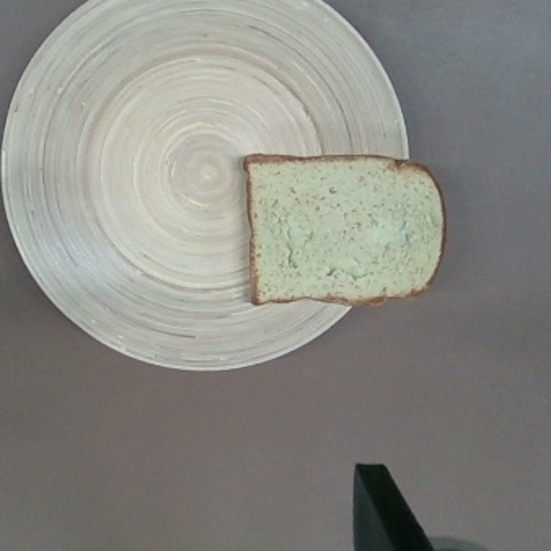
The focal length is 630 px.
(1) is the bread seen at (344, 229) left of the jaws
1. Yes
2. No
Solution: 2. No
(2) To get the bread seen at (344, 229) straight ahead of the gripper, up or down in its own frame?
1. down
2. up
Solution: 2. up
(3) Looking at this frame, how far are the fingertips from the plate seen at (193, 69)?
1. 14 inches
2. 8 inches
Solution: 1. 14 inches
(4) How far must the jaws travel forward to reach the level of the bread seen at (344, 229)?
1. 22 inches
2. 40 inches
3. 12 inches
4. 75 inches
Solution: 3. 12 inches
